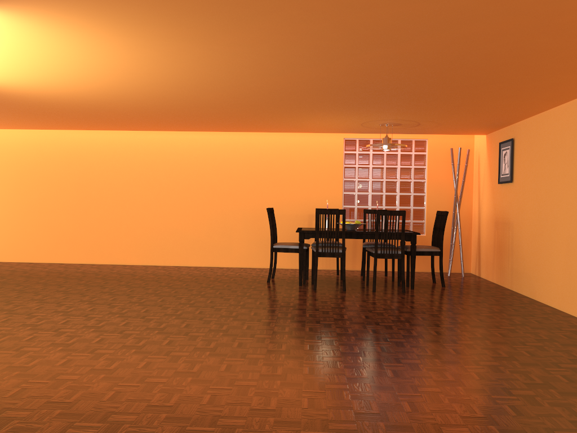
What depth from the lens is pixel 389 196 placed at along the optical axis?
6484mm

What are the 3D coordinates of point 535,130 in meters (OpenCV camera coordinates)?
(2.31, -0.80, 4.67)

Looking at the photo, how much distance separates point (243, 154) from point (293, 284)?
210 centimetres

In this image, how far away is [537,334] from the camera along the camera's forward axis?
332 cm

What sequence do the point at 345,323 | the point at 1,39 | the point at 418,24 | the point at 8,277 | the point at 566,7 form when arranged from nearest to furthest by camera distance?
the point at 566,7 → the point at 418,24 → the point at 1,39 → the point at 345,323 → the point at 8,277

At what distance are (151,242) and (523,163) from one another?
4539 mm

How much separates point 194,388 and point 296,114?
3.21 m

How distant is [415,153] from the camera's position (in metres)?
6.45

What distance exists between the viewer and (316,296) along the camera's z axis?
4.56 meters

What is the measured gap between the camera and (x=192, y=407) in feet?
6.66

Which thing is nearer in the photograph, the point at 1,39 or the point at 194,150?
the point at 1,39

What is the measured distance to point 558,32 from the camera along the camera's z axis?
249 centimetres

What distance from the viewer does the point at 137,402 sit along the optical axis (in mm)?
2067

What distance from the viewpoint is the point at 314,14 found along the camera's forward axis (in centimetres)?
232

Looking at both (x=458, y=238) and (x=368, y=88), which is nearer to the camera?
(x=368, y=88)

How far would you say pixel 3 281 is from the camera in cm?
512

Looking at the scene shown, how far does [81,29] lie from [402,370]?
2394mm

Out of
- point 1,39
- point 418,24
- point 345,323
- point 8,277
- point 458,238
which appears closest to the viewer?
point 418,24

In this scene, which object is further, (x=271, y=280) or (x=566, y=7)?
(x=271, y=280)

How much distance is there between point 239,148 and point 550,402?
5.02 m

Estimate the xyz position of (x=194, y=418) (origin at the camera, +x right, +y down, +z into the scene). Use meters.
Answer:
(-0.36, 0.78, 1.93)

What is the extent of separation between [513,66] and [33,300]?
4.01 meters

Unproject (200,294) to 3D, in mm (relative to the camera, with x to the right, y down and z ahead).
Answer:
(-805, 712, 4591)
